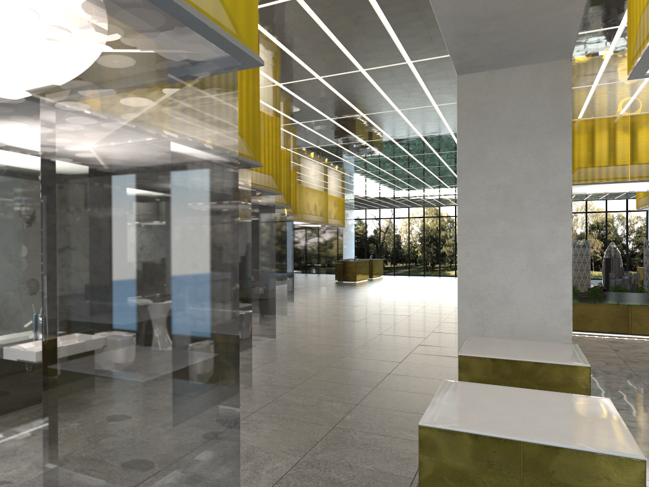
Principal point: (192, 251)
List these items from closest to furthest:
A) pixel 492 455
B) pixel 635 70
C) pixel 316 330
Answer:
pixel 492 455 → pixel 635 70 → pixel 316 330

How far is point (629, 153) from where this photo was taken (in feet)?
46.7

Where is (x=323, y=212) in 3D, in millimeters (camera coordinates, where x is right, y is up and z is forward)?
(7939, 2369, 32878)

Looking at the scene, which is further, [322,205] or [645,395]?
[322,205]

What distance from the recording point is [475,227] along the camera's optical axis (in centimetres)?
910

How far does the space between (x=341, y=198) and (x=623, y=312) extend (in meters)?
23.3

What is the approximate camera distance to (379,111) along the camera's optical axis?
45.3 feet

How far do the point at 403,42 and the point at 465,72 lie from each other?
3.75 feet

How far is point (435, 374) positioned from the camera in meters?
10.4

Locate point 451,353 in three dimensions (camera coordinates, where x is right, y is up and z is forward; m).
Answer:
(5.91, -2.33, 12.39)

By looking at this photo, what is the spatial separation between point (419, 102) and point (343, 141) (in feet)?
15.4

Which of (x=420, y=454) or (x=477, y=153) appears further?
(x=477, y=153)

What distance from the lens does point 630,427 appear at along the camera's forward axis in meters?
7.27

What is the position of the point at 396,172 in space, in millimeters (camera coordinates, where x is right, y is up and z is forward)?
(9343, 3649, 24815)

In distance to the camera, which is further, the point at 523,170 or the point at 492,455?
the point at 523,170

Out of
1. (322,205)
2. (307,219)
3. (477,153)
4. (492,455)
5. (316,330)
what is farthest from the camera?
(322,205)

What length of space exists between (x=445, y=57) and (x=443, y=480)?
8.44 metres

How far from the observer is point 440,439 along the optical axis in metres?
3.85

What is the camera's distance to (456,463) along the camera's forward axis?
3.80 metres

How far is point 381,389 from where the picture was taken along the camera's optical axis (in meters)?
9.25

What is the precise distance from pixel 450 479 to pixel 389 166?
21.0 m

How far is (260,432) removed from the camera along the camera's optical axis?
711cm

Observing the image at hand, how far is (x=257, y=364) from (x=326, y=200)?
77.8 ft
